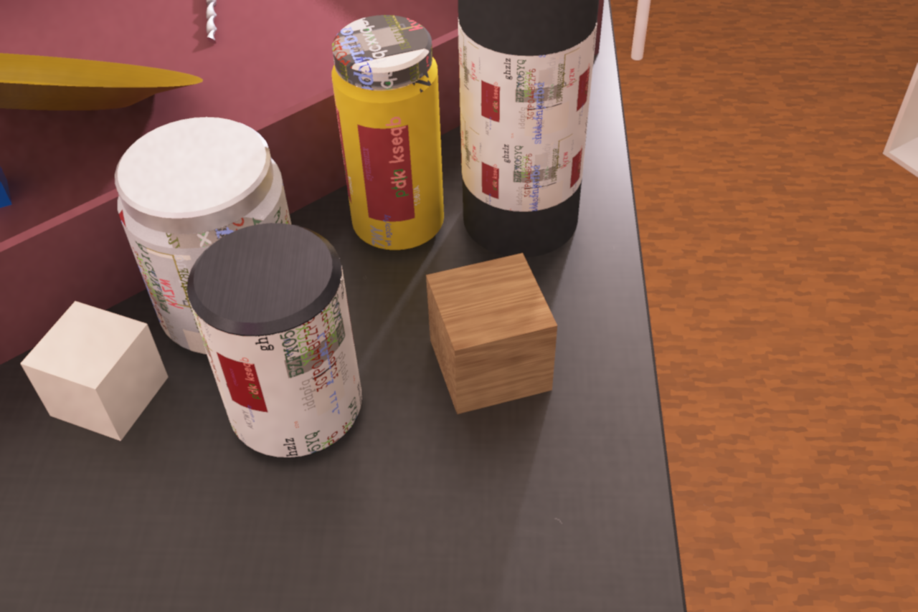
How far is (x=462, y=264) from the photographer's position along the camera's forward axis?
621mm

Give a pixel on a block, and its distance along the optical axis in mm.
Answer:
[96, 370], 511 mm

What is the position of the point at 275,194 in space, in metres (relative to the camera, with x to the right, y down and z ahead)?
(-0.099, -0.060, 0.527)

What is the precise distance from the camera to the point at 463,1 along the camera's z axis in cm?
51.4

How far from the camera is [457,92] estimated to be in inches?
27.27

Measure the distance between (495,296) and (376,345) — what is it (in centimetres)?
9.0

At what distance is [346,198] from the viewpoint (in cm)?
66.5

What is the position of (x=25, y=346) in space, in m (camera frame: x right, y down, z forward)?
(-0.256, 0.024, 0.579)

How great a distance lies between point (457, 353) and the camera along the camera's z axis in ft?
1.657

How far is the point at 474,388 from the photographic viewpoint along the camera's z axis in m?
0.531

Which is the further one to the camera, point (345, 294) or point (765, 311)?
point (765, 311)

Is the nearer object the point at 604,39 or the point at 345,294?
the point at 345,294

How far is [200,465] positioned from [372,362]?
11.2 cm

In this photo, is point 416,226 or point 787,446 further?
point 787,446

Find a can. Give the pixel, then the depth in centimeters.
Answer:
(278, 337), 45.0 centimeters

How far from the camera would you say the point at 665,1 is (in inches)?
99.20

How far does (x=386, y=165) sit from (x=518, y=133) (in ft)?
0.260

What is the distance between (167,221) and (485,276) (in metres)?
0.169

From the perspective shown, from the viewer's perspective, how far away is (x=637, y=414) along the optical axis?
0.542 metres
